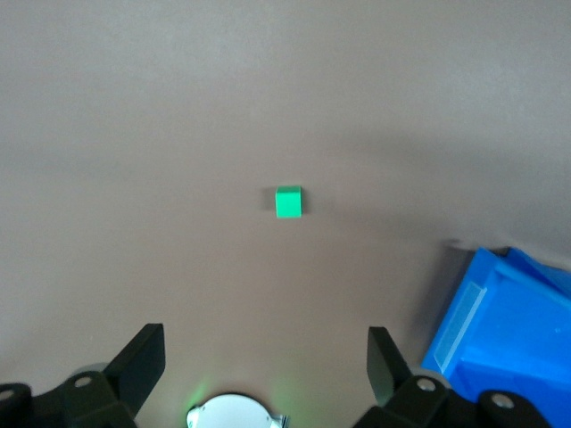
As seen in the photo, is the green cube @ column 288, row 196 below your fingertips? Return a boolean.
False
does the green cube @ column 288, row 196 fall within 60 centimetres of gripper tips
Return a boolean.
True
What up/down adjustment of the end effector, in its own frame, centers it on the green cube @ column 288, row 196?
Up: 6.3 centimetres
